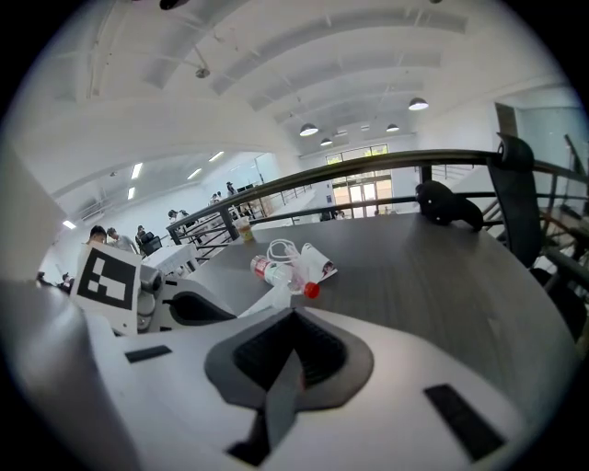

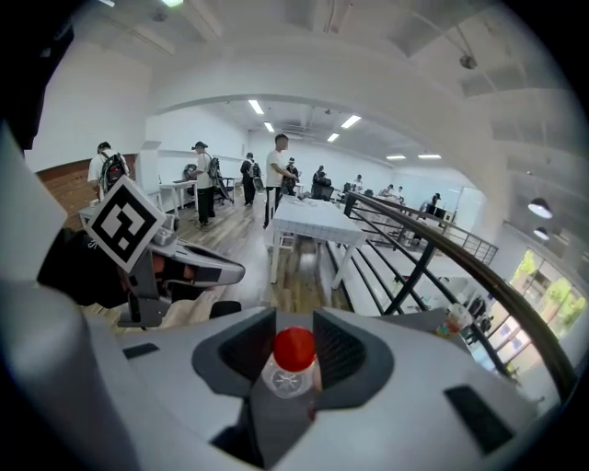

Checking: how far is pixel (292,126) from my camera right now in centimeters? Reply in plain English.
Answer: About 517.7cm from the camera.
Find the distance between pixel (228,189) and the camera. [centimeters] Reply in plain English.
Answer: I'd say 384.5cm.
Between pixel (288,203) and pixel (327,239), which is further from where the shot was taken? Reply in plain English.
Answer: Pixel (288,203) is farther.
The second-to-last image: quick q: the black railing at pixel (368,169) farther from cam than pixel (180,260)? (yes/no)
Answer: No.
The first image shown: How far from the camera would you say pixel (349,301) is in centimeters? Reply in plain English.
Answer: That's 26.2cm.
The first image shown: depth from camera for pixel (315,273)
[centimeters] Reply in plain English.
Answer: Approximately 32.9cm.
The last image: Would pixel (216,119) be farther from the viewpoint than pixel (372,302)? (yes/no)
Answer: Yes.
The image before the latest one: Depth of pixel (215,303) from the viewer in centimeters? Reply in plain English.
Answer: Maybe 17.1cm.
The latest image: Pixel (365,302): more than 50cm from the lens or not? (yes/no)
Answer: Yes.
